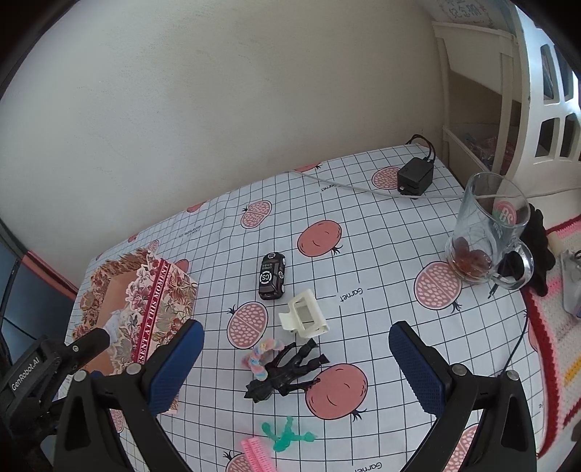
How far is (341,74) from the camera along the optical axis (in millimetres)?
331

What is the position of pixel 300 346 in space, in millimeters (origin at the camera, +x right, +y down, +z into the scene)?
(8, 109, 257)

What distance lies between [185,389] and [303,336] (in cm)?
20.9

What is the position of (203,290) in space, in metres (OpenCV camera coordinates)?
(-0.157, 0.059, 0.360)

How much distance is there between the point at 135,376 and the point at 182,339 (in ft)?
0.098

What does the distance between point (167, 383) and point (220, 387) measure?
0.766 ft

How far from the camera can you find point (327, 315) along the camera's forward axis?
10.60 inches

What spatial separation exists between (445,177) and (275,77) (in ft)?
1.244

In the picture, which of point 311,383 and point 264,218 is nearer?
point 311,383

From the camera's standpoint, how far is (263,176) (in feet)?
1.772

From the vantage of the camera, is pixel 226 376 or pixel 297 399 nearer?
pixel 297 399

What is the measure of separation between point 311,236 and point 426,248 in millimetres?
176

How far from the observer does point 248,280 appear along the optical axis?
1.110 ft

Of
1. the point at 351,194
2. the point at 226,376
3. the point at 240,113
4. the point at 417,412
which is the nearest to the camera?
the point at 417,412

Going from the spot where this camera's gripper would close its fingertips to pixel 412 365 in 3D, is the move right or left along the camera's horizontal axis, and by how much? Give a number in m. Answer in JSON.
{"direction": "right", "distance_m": 0.049}

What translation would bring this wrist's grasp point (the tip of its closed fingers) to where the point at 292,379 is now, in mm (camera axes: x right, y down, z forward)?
(-3, 100, 91)

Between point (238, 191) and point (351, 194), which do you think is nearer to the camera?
point (351, 194)

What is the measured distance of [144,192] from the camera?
54.5 cm

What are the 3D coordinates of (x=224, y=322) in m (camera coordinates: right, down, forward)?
(-0.103, 0.098, 0.311)

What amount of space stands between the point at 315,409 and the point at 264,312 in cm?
14.7

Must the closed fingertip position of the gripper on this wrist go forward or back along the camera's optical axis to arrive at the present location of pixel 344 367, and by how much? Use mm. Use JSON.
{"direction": "forward", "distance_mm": 97}

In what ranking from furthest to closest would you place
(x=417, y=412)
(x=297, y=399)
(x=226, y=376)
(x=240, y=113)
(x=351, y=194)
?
(x=240, y=113) → (x=351, y=194) → (x=226, y=376) → (x=297, y=399) → (x=417, y=412)

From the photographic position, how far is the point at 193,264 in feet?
1.330

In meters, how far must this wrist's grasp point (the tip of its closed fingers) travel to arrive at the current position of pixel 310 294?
0.130

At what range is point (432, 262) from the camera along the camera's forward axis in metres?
0.254

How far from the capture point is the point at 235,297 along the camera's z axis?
1.083 ft

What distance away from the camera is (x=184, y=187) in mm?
548
